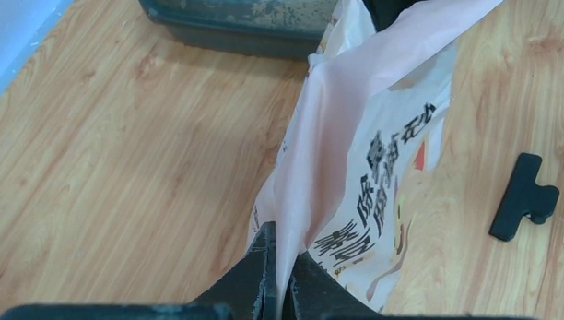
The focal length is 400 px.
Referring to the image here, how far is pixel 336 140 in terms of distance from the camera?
0.416ft

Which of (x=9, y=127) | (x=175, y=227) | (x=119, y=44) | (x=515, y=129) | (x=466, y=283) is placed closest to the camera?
(x=466, y=283)

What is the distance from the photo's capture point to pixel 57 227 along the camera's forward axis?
41.5 cm

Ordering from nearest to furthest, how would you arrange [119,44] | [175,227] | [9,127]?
[175,227] → [9,127] → [119,44]

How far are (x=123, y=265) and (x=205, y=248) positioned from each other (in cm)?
8.4

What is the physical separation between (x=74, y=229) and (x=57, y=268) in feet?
0.140

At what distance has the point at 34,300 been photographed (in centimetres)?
38.4

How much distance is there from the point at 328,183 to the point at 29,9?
1.874ft

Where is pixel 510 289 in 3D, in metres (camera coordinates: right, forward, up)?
(0.216, 0.367, -0.122)

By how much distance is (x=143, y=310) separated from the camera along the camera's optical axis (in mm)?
33

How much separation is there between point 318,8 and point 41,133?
344mm

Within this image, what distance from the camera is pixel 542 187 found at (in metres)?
0.392

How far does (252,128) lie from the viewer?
1.487 feet

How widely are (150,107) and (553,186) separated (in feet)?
1.439

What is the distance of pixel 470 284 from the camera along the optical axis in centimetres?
37.0

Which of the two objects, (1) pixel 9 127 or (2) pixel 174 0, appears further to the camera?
(1) pixel 9 127

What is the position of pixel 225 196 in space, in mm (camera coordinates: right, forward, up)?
(-60, 421, -39)

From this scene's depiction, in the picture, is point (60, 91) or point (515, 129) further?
point (60, 91)

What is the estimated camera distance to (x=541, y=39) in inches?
19.13

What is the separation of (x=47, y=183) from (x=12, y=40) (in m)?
0.218

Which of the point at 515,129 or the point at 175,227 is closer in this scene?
the point at 175,227

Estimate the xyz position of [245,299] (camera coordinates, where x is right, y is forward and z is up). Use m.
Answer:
(-0.007, 0.078, -0.028)

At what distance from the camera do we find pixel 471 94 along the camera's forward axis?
45.8 cm
